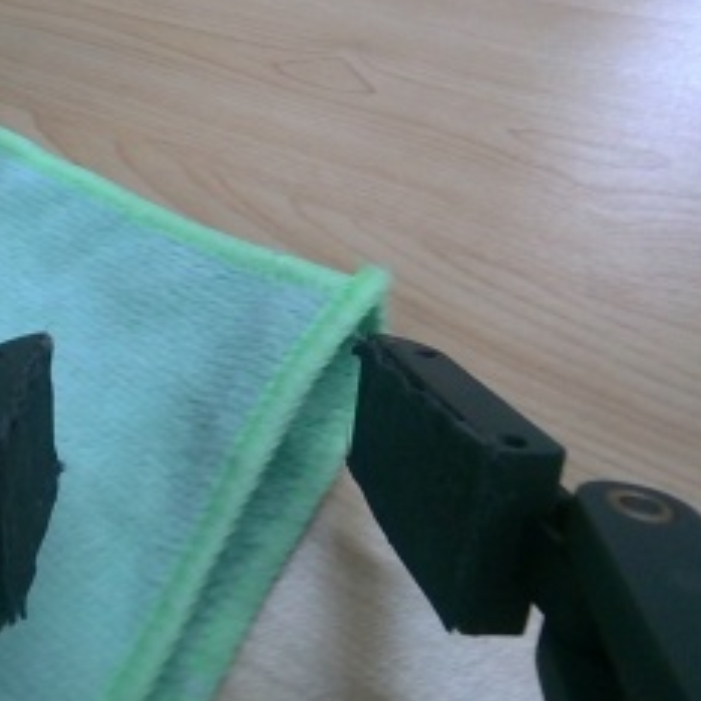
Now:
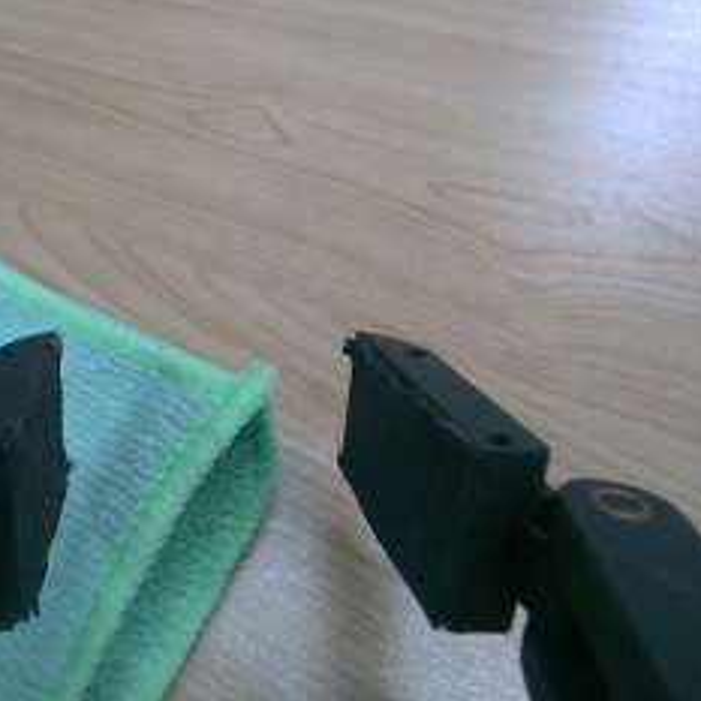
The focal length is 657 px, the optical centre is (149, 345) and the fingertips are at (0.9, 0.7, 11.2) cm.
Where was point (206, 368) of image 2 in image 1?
[322, 271]
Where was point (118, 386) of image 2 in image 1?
[236, 290]
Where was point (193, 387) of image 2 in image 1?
[312, 285]
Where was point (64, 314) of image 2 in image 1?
[178, 228]
